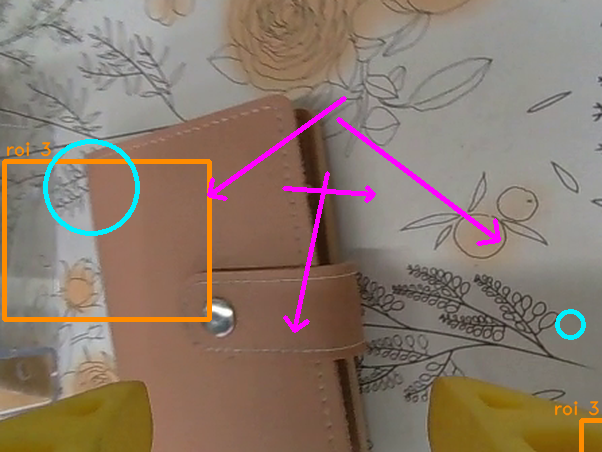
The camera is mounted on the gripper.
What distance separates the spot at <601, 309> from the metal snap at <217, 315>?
8.7 centimeters

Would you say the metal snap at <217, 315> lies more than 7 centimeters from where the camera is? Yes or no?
Yes

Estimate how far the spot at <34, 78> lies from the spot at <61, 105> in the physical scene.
1.9 centimeters

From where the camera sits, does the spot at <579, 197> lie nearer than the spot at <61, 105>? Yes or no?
Yes

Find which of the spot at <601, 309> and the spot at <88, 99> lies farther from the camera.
The spot at <88, 99>

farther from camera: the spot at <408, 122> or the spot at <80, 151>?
The spot at <80, 151>

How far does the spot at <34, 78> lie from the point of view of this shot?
19.1 centimeters

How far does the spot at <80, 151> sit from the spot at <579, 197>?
15.5 centimeters

